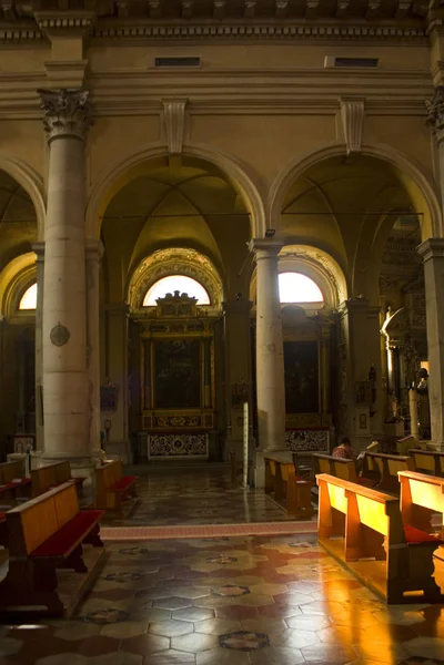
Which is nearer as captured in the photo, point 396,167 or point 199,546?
point 199,546

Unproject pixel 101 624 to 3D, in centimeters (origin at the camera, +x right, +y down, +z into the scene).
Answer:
(-89, 216, 511)

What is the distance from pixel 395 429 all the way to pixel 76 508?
1463 cm

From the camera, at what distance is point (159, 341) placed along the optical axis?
21.8 m

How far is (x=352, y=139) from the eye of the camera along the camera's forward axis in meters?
13.9

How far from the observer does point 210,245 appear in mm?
20953

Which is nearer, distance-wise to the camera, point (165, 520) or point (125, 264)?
point (165, 520)

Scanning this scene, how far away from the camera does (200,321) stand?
2172 centimetres

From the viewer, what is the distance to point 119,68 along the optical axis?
45.1 feet

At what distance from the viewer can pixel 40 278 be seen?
44.6 feet

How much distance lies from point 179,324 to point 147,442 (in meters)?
3.82

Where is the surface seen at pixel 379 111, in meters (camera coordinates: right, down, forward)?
(3.20, -4.51, 14.06)

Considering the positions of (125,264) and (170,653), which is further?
(125,264)

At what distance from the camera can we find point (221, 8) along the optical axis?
43.9ft

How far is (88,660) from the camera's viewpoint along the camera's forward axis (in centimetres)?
438

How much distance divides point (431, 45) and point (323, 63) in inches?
88.3

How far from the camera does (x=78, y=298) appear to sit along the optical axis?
12.9m

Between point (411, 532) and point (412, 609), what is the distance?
29.5 inches

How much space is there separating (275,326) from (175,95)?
198 inches

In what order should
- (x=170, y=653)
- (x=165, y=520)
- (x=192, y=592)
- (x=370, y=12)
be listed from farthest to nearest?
(x=370, y=12)
(x=165, y=520)
(x=192, y=592)
(x=170, y=653)

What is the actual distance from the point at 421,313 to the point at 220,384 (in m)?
7.83

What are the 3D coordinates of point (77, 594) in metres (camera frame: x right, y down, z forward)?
(-1.20, 2.18, 5.74)

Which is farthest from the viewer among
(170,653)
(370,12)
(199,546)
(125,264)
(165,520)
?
(125,264)
